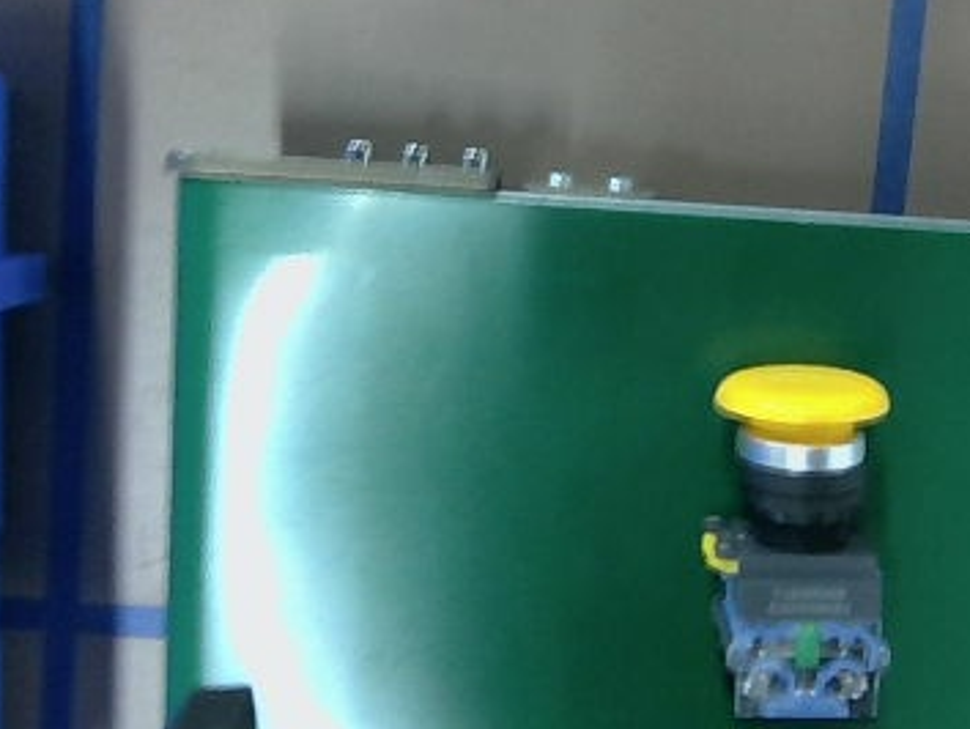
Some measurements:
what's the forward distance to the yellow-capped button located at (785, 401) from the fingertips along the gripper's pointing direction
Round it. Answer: 0.14 metres.
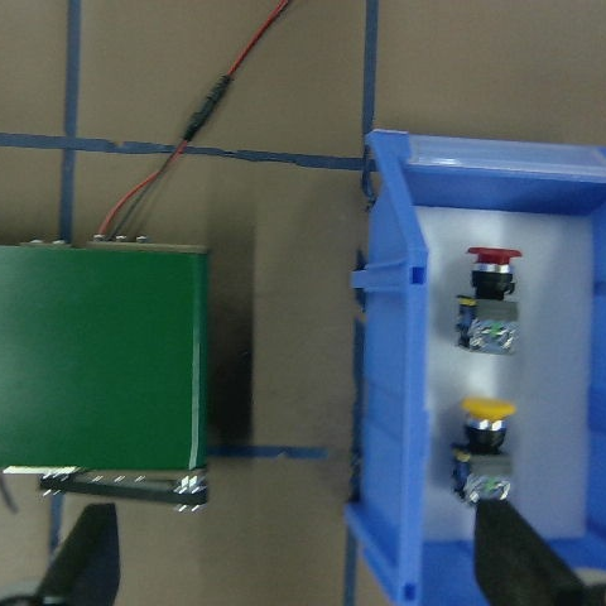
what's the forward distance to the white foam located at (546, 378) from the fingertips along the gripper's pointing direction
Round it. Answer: 0.30 metres.
